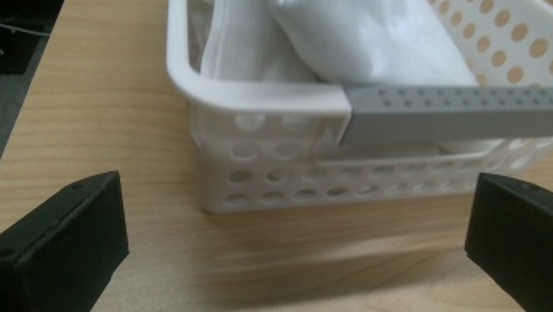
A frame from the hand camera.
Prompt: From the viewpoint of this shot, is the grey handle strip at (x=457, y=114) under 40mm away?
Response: No.

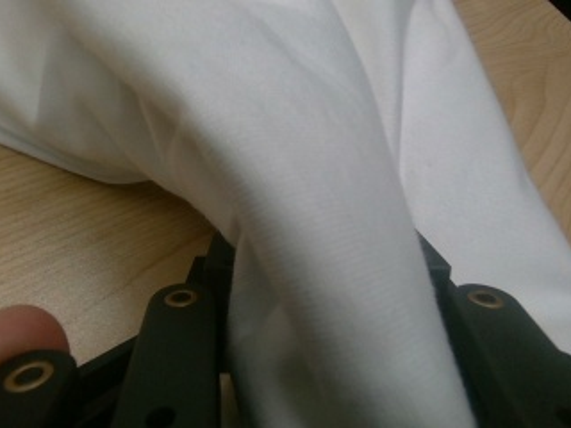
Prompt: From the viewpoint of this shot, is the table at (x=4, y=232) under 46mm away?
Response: No.

